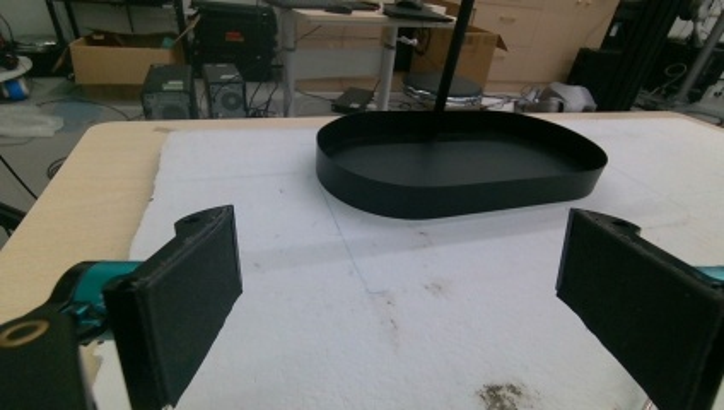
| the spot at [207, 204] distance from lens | 1 foot |
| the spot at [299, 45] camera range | 8 feet |
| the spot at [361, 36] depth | 8 feet |
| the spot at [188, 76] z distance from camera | 5 feet |
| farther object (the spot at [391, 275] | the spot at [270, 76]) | The spot at [270, 76] |
